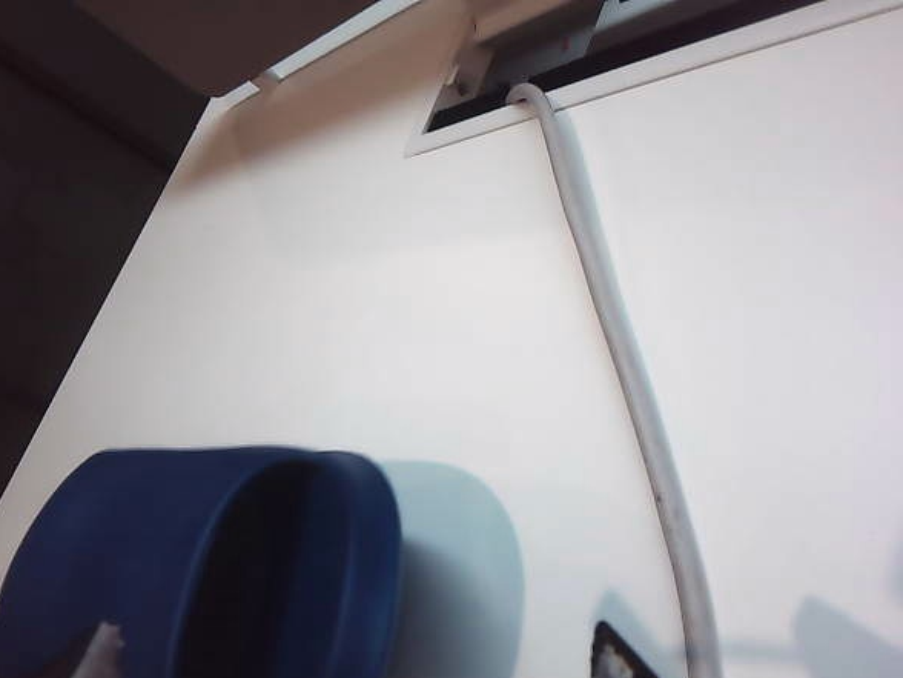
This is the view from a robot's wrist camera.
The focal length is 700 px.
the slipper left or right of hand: left
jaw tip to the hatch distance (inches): 13.9
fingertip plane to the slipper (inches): 3.3
